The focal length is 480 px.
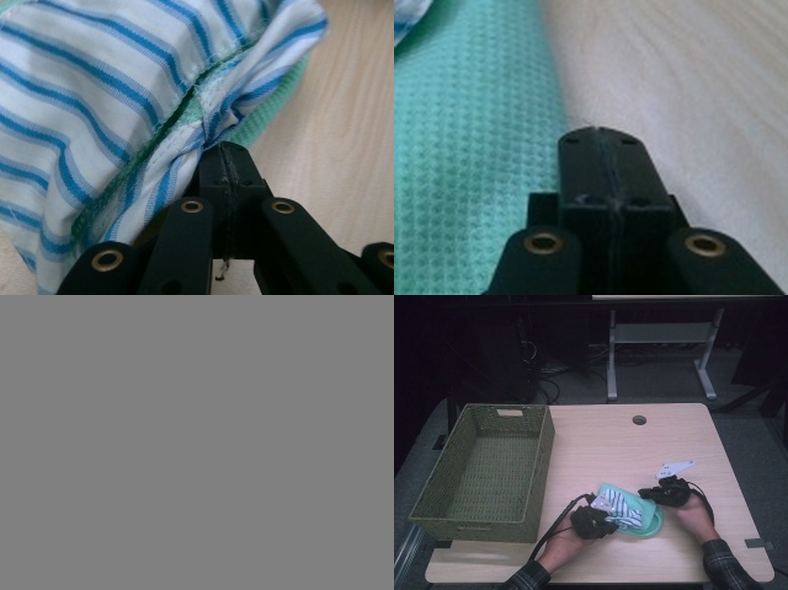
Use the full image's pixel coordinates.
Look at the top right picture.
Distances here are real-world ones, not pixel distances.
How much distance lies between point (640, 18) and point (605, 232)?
9.3 centimetres

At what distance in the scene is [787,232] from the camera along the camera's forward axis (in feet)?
0.377

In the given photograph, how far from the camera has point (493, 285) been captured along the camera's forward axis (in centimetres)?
6.0

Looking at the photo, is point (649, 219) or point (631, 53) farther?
point (631, 53)

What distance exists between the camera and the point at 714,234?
7.4 cm

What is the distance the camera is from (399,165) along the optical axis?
89mm

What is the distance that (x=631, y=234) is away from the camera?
2.91 inches

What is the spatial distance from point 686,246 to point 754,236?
1.99 inches

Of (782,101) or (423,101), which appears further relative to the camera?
(782,101)

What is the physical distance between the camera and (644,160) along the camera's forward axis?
0.087 m

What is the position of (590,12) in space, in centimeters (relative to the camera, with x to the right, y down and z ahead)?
(-0.1, -4.3, 15.1)

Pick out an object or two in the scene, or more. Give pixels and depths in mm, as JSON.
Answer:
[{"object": "green cloth", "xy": [414, 197], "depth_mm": 88}]

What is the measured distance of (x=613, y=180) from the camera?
0.266 feet

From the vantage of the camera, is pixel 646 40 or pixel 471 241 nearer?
pixel 471 241

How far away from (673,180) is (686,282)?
2.37 inches

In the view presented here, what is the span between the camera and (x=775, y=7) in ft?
0.487

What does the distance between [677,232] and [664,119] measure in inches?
2.40

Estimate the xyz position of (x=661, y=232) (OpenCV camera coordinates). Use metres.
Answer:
(0.011, 0.013, 0.075)
